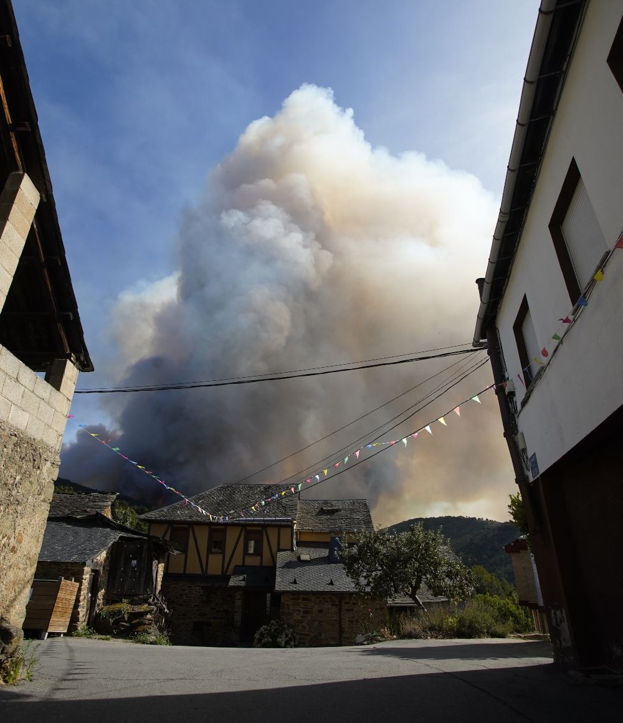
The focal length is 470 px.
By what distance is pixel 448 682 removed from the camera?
4797 mm

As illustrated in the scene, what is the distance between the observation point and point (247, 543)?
24.8 meters

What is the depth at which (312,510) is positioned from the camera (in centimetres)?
2983

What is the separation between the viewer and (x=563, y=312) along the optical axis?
555 centimetres

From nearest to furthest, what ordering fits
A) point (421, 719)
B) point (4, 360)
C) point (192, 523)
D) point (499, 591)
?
point (421, 719)
point (4, 360)
point (192, 523)
point (499, 591)

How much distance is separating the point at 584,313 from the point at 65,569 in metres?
15.8

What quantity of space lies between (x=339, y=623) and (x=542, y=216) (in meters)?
17.5

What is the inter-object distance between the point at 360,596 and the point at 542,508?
12268 millimetres

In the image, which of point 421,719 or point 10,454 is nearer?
point 421,719

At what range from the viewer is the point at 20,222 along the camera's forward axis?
17.0 feet

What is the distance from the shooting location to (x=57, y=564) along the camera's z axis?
14500mm

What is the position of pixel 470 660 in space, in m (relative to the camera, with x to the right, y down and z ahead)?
(2.16, 4.07, 6.41)

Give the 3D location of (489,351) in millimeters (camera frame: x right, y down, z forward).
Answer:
(3359, -182, 8914)

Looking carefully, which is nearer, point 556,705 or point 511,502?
point 556,705

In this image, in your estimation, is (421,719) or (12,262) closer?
(421,719)

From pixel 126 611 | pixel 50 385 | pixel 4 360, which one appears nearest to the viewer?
pixel 4 360

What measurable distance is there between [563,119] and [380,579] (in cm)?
1493

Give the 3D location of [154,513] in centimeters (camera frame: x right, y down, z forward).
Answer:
(-861, 834, 2594)

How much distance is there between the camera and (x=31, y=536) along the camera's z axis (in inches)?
205

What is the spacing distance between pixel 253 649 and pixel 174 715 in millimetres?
8395

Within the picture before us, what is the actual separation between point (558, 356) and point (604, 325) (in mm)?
1342

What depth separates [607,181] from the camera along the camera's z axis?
419 centimetres

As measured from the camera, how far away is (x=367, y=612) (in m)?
18.5
